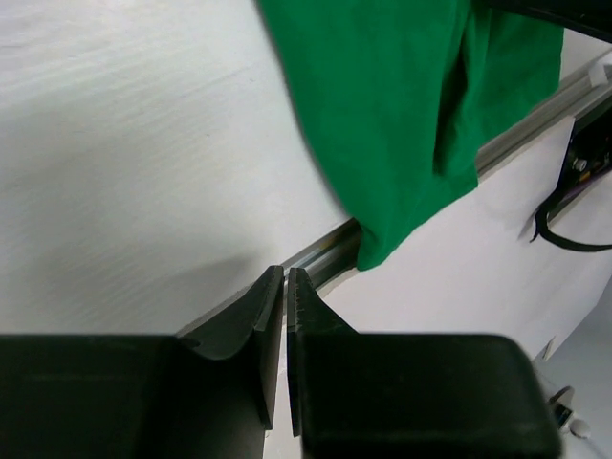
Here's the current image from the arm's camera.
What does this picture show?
A dark gripper is held above a white surface with a piece of green cloth lying across its edge.
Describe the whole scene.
A piece of green cloth lies on a pale surface and hangs over a greyish strip along its edge. Two dark gripper fingers reach in from the bottom of the view. On the right there is another white area, with a black cable and some other items near it.
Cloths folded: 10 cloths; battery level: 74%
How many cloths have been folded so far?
10 cloths
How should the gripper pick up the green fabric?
Pinch a raised fold gently
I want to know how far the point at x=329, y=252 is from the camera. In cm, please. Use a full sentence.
The distance from the camera to the point at x=329, y=252 is 20.8 cm.
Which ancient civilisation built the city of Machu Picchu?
The Inca
